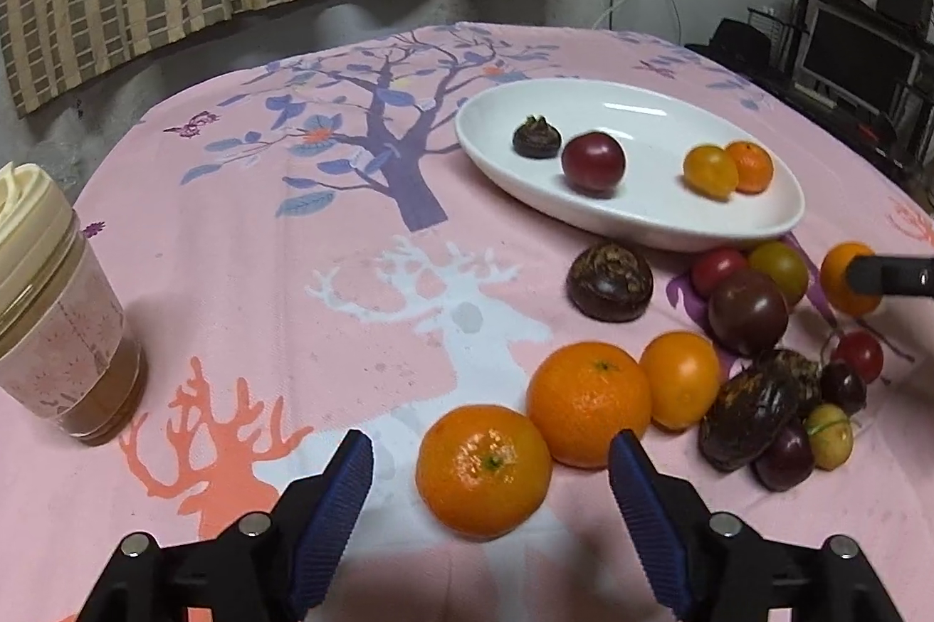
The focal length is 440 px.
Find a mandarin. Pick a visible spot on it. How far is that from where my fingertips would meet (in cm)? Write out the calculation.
Where the fingertips would meet: at (489, 443), depth ≈ 13.1 cm
Mandarin: at (484, 470), depth ≈ 12.2 cm
Forward = object depth - fingertip depth = 12.2 - 13.1 = -0.9 cm
Right of the fingertips ≈ -0.1 cm
Down from the fingertips ≈ 0.6 cm
Distance = sqrt(forward^2 + right^2 + down^2) = sqrt((-0.9)^2 + (-0.1)^2 + 0.6^2) = 1.1 cm
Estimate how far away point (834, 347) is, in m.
0.19
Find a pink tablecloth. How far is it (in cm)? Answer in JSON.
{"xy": [283, 288], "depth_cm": 20.9}
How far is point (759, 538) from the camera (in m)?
0.07
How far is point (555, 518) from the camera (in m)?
0.14
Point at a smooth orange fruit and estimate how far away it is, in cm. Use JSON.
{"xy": [680, 381], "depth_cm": 14.9}
